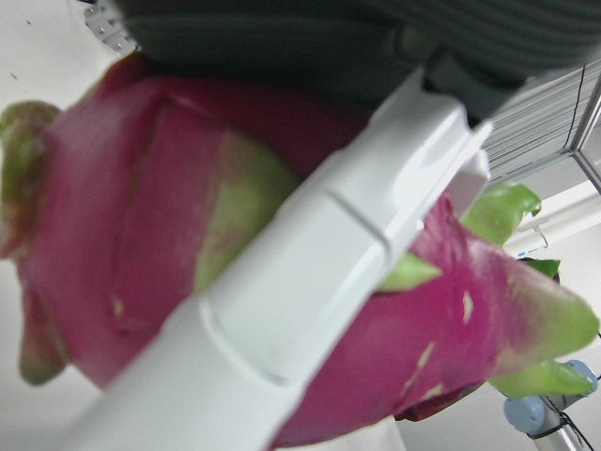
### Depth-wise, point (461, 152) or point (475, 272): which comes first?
point (461, 152)

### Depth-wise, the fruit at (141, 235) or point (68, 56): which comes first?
the fruit at (141, 235)

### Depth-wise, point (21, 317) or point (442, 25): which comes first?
point (442, 25)

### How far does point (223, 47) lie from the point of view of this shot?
8.6 centimeters

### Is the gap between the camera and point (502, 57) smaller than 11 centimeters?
yes

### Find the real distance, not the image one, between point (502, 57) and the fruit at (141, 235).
7.2 centimeters

